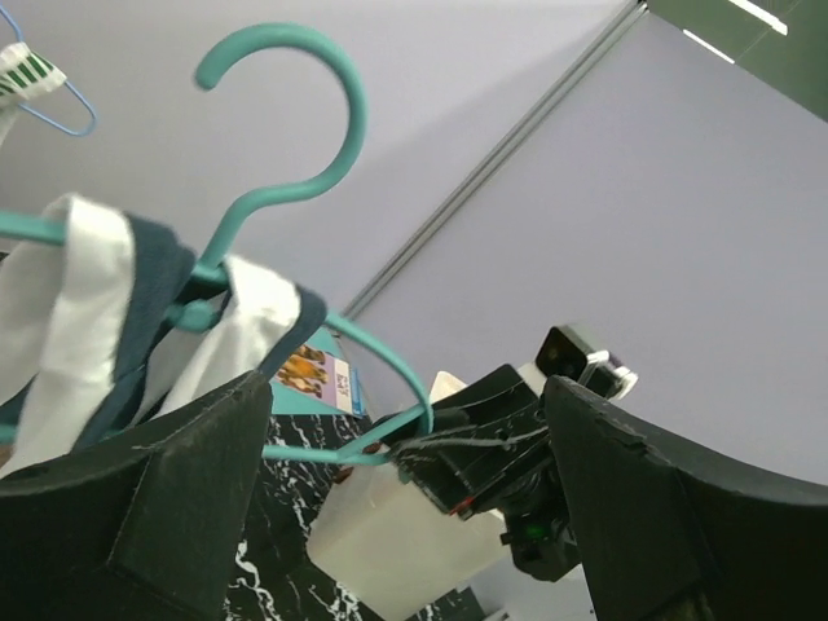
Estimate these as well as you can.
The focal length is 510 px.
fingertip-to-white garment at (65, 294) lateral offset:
0.110 m to the left
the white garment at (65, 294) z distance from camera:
0.159 m
